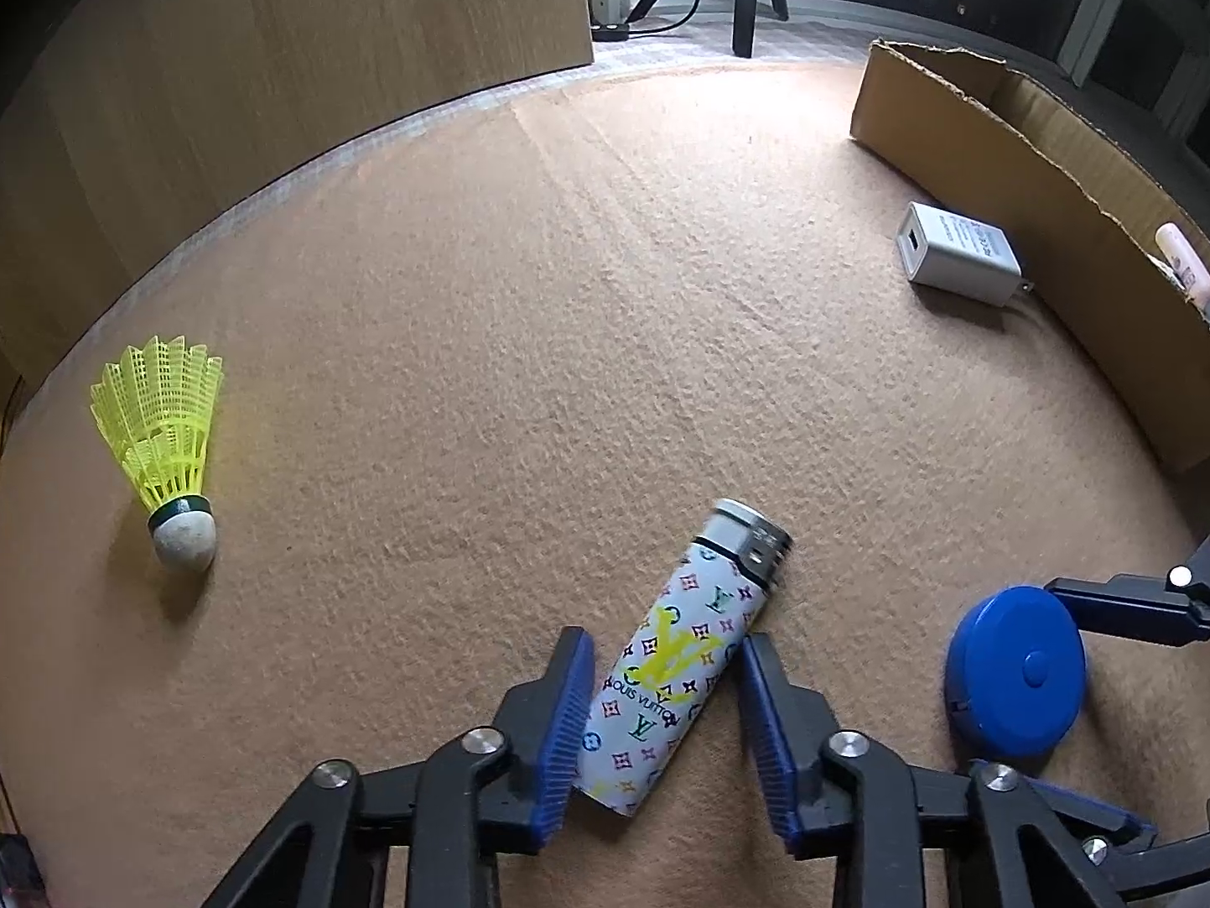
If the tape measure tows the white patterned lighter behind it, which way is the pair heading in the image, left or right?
right
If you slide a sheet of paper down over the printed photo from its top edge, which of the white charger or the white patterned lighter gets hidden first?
the white charger
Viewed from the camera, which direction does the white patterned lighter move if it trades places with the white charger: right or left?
right
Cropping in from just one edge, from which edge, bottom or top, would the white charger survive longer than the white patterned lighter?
bottom
